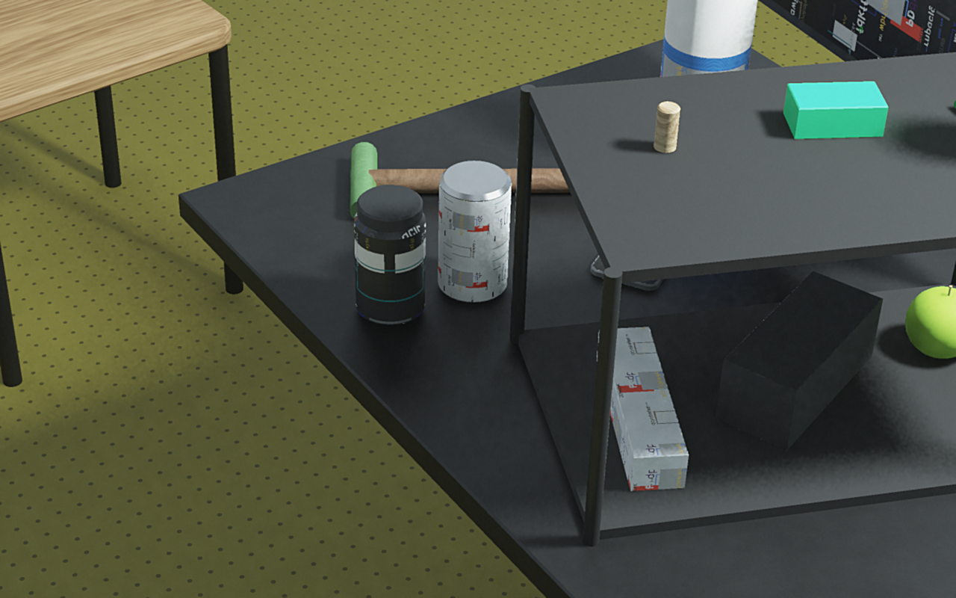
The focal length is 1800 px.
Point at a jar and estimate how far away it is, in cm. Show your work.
Location: (390, 255)
Edge pixels: (389, 185), (389, 325)
Apparent span = 325 - 185 = 140 px
Actual span: about 13.0 cm
Depth = focal length * actual span / apparent span = 1800 * 13.0 / 140 = 167.1 cm
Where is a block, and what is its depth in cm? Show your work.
Location: (835, 110)
Edge pixels: (783, 111), (887, 109)
Apparent span = sqrt((887 - 783)^2 + (111 - 109)^2) = 104 px
Actual span: about 8.2 cm
Depth = focal length * actual span / apparent span = 1800 * 8.2 / 104 = 141.9 cm
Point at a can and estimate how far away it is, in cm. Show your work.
Location: (473, 231)
Edge pixels: (472, 303), (475, 161)
Apparent span = sqrt((475 - 472)^2 + (303 - 161)^2) = 142 px
Actual span: about 13.4 cm
Depth = focal length * actual span / apparent span = 1800 * 13.4 / 142 = 169.9 cm
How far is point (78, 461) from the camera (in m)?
2.489
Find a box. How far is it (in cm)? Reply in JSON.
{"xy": [645, 415], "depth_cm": 150.1}
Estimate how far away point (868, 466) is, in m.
1.513
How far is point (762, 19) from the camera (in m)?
3.597
